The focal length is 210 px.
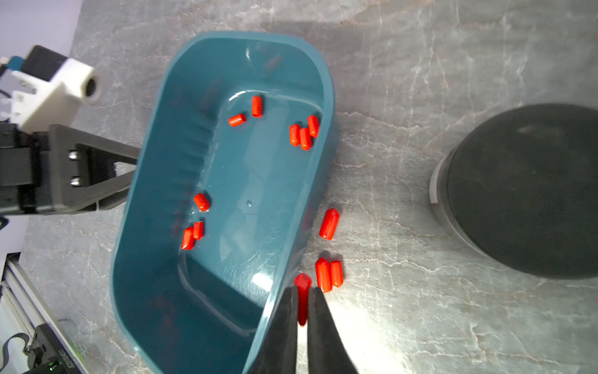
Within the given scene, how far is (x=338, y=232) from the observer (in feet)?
0.581

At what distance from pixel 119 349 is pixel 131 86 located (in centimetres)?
34.9

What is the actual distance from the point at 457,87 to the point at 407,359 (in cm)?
18.6

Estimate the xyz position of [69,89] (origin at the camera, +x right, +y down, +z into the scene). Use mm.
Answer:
(-212, -79, 192)

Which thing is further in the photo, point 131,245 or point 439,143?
point 131,245

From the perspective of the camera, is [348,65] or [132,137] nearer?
[348,65]

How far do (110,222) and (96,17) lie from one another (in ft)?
1.190

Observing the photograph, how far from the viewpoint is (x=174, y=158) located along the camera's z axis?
20.9 cm

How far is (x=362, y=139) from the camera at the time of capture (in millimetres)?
176

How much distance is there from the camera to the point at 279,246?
0.638 ft

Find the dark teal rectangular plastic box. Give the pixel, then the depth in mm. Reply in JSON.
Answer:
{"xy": [155, 181], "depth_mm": 200}

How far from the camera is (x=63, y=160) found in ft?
0.547

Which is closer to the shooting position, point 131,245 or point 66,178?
point 66,178

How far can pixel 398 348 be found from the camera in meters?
0.152

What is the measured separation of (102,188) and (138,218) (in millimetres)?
37

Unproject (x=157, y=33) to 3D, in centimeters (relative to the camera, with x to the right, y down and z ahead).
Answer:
(-21.0, -20.4, 30.8)

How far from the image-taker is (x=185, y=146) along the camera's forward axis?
0.215m

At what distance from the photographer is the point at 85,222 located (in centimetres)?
34.2
